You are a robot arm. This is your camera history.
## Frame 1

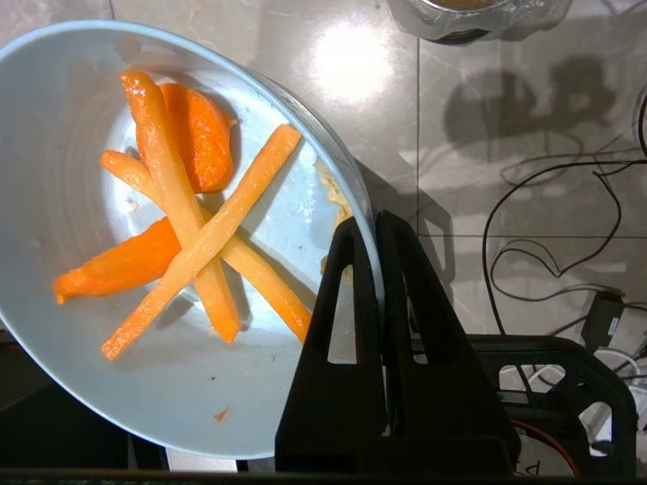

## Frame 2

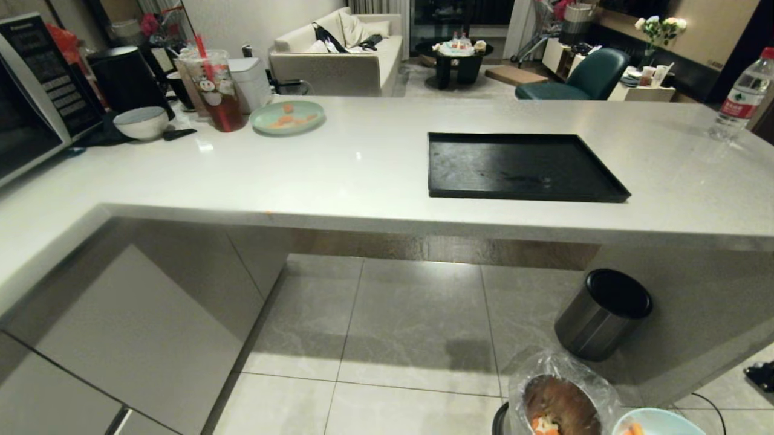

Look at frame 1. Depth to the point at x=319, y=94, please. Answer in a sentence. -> The point at x=319, y=94 sits about 33.5 inches away.
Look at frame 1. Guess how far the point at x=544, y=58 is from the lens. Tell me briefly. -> Close to 29.4 inches.
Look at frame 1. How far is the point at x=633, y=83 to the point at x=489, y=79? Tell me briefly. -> Just about 9.5 inches.
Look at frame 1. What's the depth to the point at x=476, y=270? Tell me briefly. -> Around 35.8 inches.
